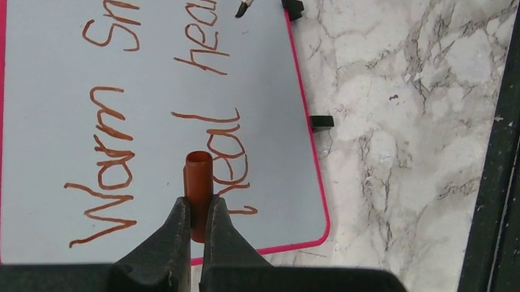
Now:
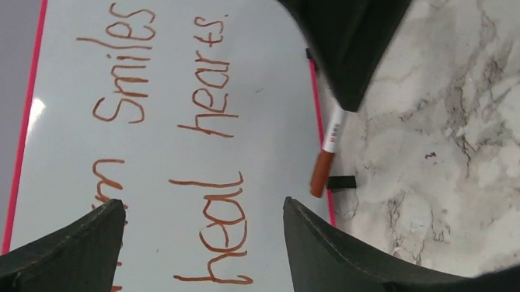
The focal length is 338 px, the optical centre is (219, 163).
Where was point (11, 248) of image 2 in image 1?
[3, 181]
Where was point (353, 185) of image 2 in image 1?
[331, 124]
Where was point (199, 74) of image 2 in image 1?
[189, 9]
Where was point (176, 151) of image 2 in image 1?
[175, 84]
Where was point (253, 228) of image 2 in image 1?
[253, 162]
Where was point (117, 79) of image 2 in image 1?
[106, 1]
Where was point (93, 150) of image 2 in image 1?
[88, 75]
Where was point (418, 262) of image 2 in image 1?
[387, 187]
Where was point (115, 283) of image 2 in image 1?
[130, 218]
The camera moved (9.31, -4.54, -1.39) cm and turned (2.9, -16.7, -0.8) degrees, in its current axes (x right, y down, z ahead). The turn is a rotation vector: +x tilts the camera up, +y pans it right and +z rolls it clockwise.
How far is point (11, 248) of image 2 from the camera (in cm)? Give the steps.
Match in image 1: (3, 181)
Lens distortion: small
Corrected for the turn = (3, 181) rotated by (-2.9, 16.7, 0.8) degrees = (122, 193)
Shift in x = 122 - 11 = 111 px
Pixels from centre = 122 - 219 = -97 px
Depth = (focal length * move right - pixels from centre * move ahead) / shift = (338 * 9.31 - (-97) * (-1.39)) / 111 = (3146.78 - 134.83) / 111 = 3011.95 / 111 = 27.1 cm
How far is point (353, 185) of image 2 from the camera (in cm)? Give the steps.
Match in image 1: (331, 124)
Lens distortion: small
Corrected for the turn = (331, 124) rotated by (-2.9, 16.7, 0.8) degrees = (456, 139)
Shift in x = 456 - 353 = 103 px
Pixels from centre = 456 - 219 = 237 px
Depth = (focal length * move right - pixels from centre * move ahead) / shift = (338 * 9.31 - 237 * (-1.39)) / 103 = (3146.78 - (-329.43)) / 103 = 3476.21 / 103 = 33.7 cm
